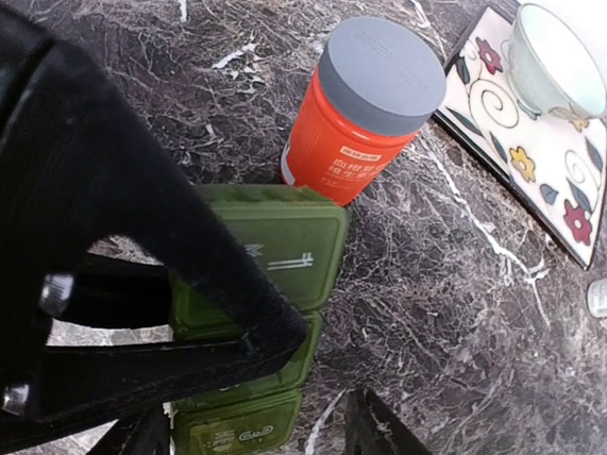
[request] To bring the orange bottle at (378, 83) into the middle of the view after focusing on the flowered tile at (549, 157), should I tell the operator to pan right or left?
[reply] Left.
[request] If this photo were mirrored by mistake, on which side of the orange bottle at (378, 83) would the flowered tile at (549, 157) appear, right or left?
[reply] Left.
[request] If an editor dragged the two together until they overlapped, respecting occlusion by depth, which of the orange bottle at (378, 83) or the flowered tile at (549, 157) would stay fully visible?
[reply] The orange bottle.
